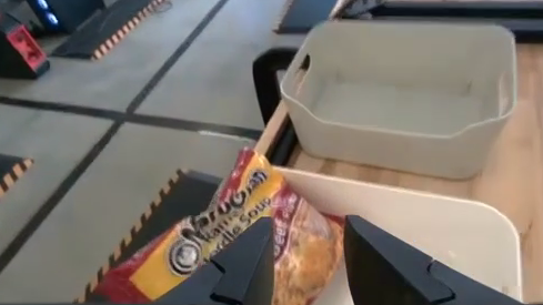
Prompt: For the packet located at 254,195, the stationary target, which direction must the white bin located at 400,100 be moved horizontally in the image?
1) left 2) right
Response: 1)

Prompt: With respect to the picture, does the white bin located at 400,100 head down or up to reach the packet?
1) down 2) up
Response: 1)

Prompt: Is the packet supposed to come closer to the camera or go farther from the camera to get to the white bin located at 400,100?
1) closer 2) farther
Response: 2)

